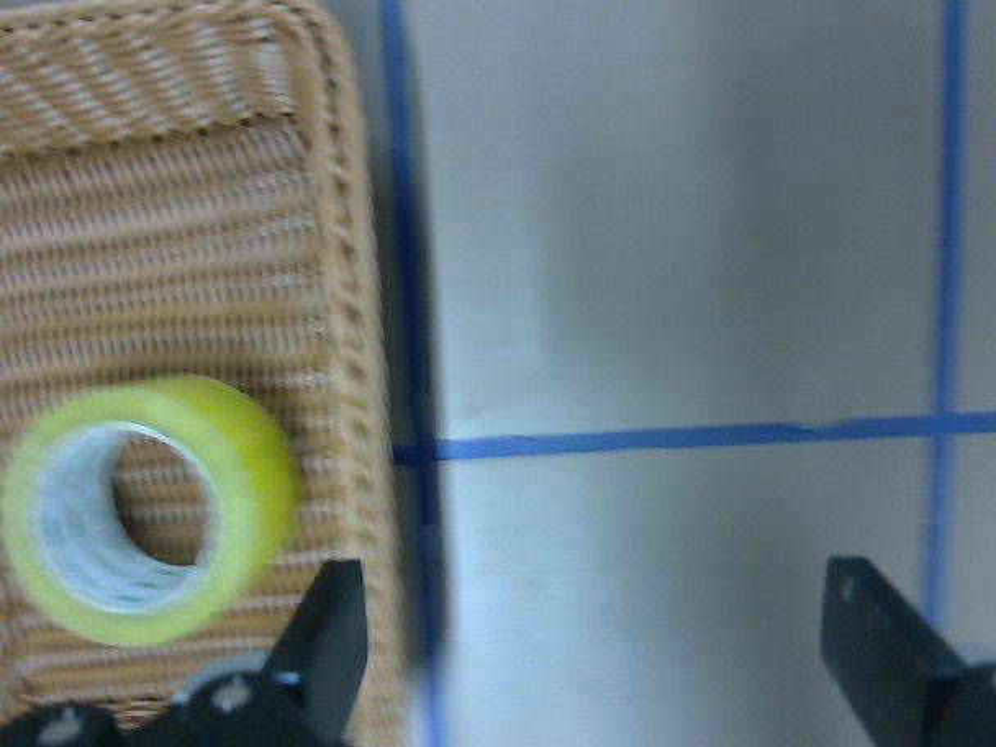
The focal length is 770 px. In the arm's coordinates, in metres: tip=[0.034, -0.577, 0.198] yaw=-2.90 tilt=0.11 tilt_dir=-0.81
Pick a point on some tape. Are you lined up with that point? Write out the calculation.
Tape: pixel (74, 561)
Where the gripper would land: (595, 424)
Gap right in the image ≈ -0.228 m
Gap up in the image ≈ -0.051 m
Image right, in the arm's axes = (cos(yaw), sin(yaw)) = (cos(-2.90), sin(-2.90)) = (-0.971, -0.239)
Image up, in the arm's axes = (-sin(yaw), cos(yaw)) = (0.239, -0.971)
Move = gap right × image right + gap up × image up = -0.228 × (-0.971, -0.239) + (-0.051) × (0.239, -0.971) = (0.209, 0.104) m
Goal = tip + move = (0.034, -0.577) + (0.209, 0.104) = (0.243, -0.473) m
Distance to move = √(0.209² + 0.104²) = 0.233 m
Lined up (within 0.02 m)? 0.233 ≥ 0.02, so no
